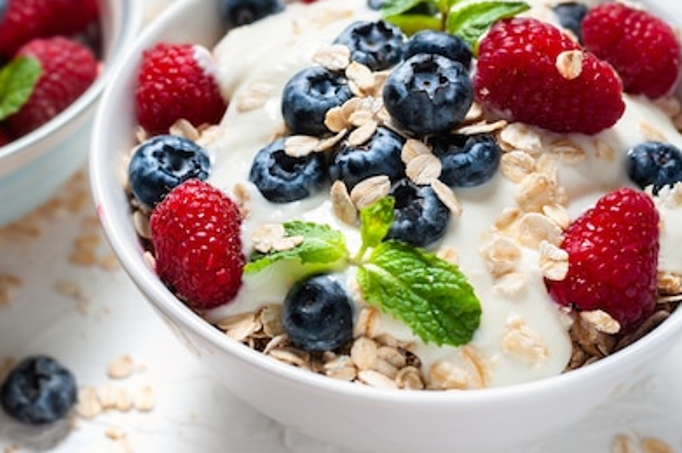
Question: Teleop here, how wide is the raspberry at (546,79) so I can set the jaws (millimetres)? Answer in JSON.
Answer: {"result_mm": 19}

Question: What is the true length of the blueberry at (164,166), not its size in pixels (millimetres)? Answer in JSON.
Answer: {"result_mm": 17}

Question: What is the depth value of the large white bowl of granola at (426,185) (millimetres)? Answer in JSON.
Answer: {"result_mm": 367}

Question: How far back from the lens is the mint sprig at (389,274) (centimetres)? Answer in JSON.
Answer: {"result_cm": 35.7}

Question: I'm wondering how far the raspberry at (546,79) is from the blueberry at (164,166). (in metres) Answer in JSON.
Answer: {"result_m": 0.078}

